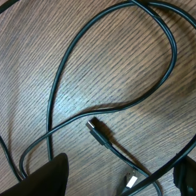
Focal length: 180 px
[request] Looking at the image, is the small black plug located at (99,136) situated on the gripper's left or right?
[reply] Left
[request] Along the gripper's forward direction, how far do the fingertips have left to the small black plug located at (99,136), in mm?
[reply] About 46 mm
